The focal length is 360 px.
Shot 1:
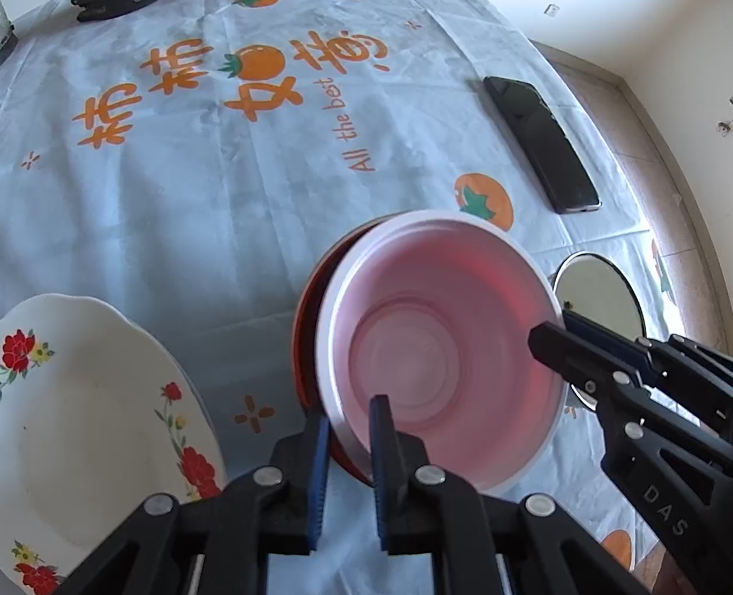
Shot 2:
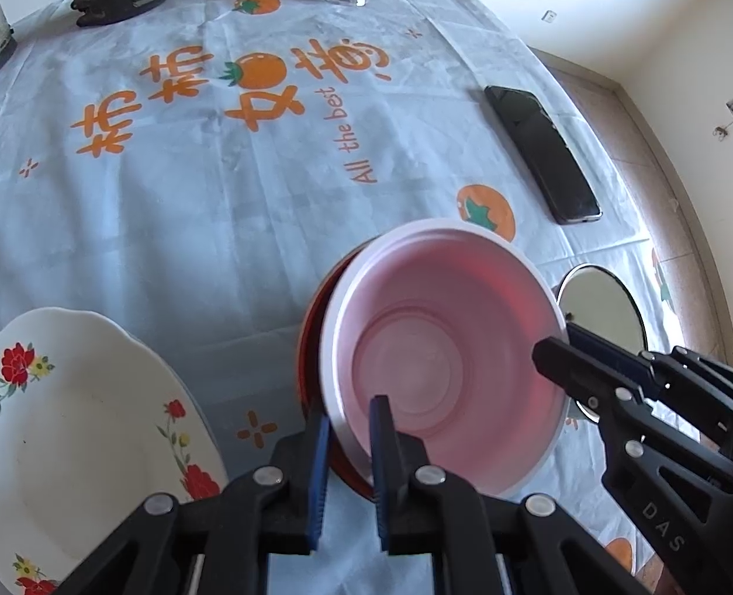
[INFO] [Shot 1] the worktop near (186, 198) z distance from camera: 7.8 inches
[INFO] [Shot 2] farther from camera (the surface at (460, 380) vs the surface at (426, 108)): The surface at (426, 108)
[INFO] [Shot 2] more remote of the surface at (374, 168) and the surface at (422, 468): The surface at (374, 168)
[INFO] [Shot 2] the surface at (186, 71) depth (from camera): 9.1 inches
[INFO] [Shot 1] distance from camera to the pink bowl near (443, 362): 7.0 inches
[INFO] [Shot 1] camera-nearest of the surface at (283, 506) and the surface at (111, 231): The surface at (283, 506)
